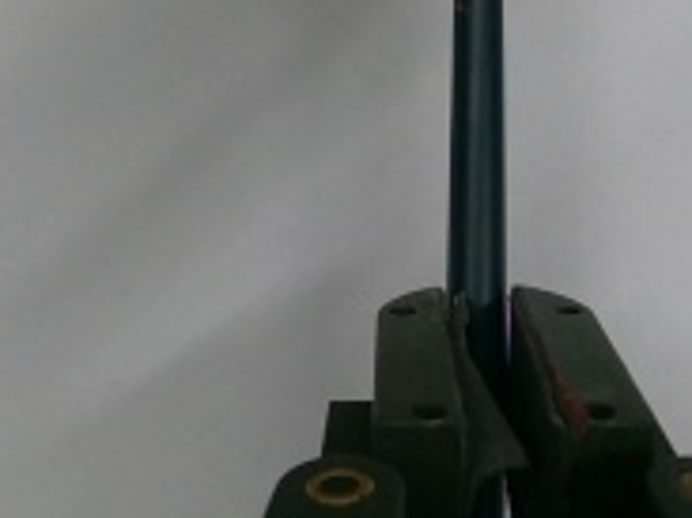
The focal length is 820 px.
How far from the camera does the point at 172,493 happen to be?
135 millimetres

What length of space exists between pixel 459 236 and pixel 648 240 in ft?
0.186

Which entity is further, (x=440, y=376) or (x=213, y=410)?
(x=213, y=410)

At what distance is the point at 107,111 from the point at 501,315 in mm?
82

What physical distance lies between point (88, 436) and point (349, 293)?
49 millimetres

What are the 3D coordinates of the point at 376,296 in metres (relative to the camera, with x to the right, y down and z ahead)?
(0.005, 0.006, 0.135)

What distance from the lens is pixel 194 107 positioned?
0.459ft

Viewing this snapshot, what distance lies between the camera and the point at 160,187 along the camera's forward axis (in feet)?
0.457

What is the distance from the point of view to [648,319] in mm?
132

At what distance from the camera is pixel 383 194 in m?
0.137

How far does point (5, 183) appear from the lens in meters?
0.141

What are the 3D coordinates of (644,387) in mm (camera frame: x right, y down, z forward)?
(49, 21, 131)

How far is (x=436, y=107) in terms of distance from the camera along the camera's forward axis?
5.41 inches

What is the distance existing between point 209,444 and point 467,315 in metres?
0.063

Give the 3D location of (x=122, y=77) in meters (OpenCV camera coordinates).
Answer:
(-0.037, -0.030, 0.141)

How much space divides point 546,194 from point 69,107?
0.264ft

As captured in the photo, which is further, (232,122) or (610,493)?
(232,122)

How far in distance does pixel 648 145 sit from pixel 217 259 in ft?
0.241

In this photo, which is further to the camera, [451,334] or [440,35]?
[440,35]

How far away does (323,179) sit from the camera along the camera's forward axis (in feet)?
0.451

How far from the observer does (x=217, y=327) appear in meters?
0.137
